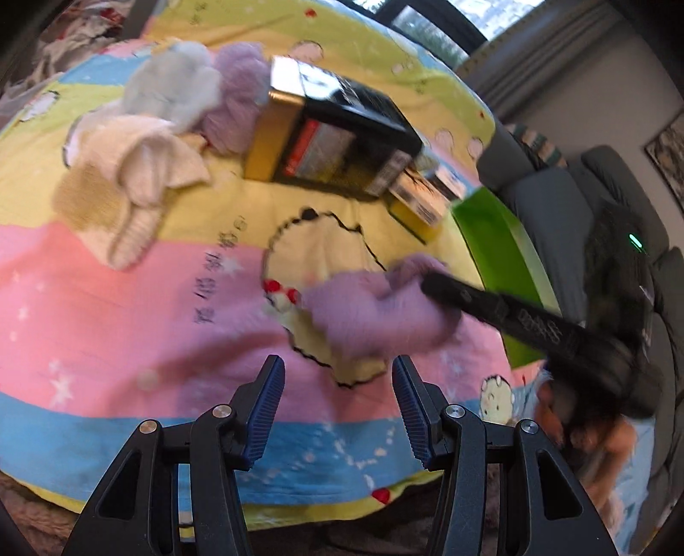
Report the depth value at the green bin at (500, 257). About 314 mm
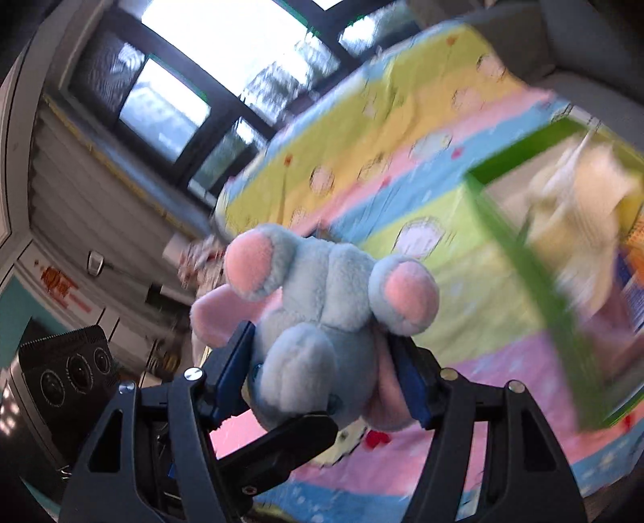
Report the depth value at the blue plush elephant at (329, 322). About 90 mm
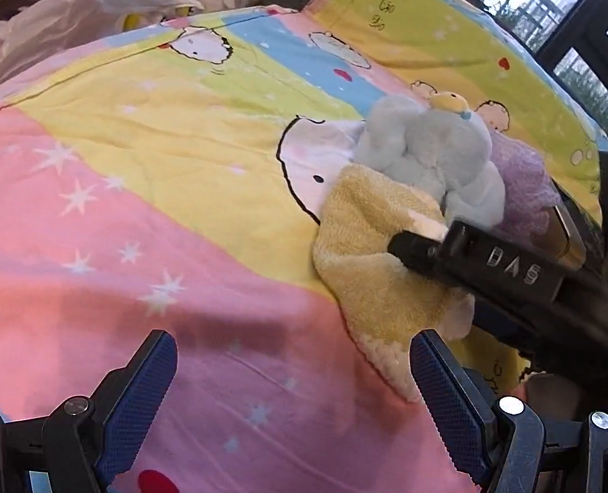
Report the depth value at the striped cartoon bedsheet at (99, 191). About 147 mm
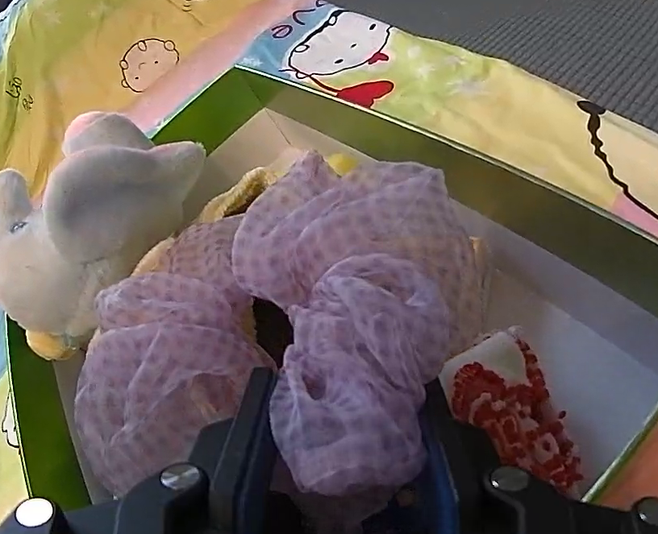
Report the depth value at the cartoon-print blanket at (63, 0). About 476 mm
